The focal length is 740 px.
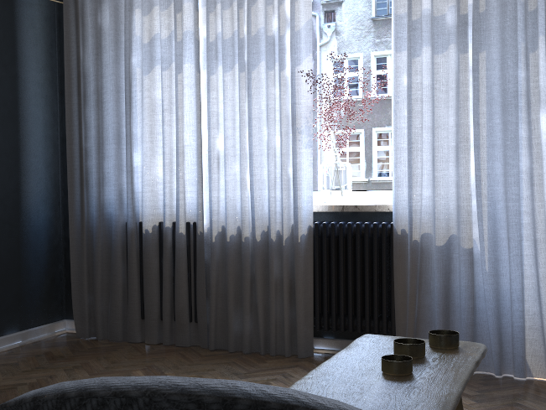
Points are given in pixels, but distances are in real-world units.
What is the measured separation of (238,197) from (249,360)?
91 centimetres

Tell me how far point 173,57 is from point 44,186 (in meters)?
1.20

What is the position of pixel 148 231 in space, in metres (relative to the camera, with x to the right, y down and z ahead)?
(-0.74, 0.16, 4.41)

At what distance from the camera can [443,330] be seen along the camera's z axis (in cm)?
185

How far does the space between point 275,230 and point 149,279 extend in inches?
34.3

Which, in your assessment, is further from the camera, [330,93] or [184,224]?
[184,224]

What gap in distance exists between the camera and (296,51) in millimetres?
4032

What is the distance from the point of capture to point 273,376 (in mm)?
3688

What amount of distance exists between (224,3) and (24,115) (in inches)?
56.4

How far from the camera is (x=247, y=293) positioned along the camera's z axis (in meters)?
4.16

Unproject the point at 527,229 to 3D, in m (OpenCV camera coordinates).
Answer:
(1.22, 0.12, 3.65)

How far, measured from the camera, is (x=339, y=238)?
404 cm

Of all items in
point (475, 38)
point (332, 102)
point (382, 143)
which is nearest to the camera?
point (475, 38)

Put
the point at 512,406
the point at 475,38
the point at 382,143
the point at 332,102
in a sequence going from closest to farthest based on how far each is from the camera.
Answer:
the point at 512,406, the point at 475,38, the point at 332,102, the point at 382,143

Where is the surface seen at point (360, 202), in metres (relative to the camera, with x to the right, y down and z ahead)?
(0.50, -0.01, 4.35)

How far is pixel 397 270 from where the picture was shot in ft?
12.8

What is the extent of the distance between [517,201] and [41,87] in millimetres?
2937

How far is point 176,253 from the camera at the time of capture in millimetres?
4337

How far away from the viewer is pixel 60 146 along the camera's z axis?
4.85m

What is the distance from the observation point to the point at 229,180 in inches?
165

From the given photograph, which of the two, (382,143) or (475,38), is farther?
(382,143)

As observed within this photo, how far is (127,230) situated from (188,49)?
45.0 inches

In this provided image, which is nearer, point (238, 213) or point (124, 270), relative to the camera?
point (238, 213)
